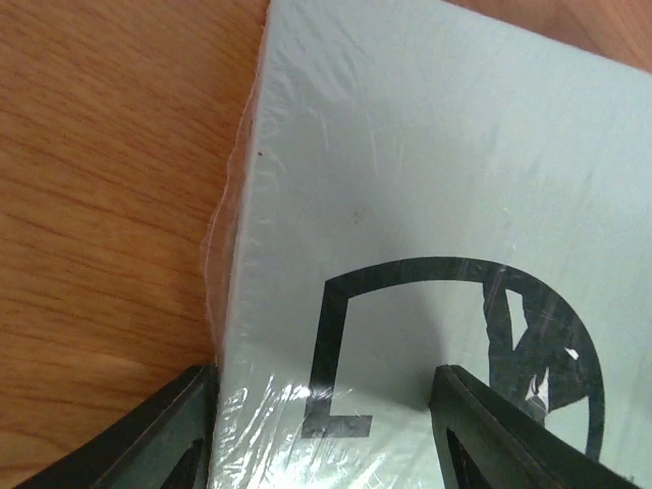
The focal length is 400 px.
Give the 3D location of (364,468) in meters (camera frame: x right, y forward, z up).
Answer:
(0.011, 0.102, -0.057)

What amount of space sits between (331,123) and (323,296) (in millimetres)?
41

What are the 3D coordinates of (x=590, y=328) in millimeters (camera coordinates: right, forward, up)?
(97, 142, -30)

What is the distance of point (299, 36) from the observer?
0.091 meters

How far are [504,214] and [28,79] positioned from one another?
114 mm

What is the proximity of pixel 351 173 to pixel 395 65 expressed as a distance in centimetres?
2.9

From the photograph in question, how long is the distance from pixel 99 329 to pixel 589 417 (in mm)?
157

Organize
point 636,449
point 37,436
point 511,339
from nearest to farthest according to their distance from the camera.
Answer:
point 37,436 < point 511,339 < point 636,449

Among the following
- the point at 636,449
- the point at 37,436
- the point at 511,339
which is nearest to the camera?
the point at 37,436

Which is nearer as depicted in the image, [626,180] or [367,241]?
[367,241]

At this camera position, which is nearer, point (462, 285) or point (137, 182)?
point (137, 182)

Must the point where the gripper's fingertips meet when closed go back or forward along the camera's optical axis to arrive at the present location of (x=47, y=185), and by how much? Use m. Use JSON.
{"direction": "back", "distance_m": 0.023}

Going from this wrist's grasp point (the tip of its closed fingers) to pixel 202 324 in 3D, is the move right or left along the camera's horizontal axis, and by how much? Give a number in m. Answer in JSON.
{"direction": "left", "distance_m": 0.029}

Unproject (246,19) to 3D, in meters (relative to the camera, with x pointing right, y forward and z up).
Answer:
(-0.017, 0.087, 0.050)

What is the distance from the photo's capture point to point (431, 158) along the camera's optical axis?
0.102 metres

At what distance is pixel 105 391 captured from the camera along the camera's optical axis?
83 mm

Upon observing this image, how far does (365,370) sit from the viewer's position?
99mm

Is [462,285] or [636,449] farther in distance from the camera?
[636,449]

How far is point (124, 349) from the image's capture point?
8.4 centimetres

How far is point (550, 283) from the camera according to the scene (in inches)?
5.03

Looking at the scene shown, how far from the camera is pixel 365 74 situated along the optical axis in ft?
0.315

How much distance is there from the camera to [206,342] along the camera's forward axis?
0.094m

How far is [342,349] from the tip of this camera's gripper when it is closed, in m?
0.010

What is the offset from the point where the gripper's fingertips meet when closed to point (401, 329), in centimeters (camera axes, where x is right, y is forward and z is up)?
(2.0, 0.7, 1.3)

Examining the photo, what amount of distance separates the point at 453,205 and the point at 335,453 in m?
0.070

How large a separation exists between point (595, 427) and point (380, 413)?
0.093m

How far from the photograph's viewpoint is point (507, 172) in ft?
0.369
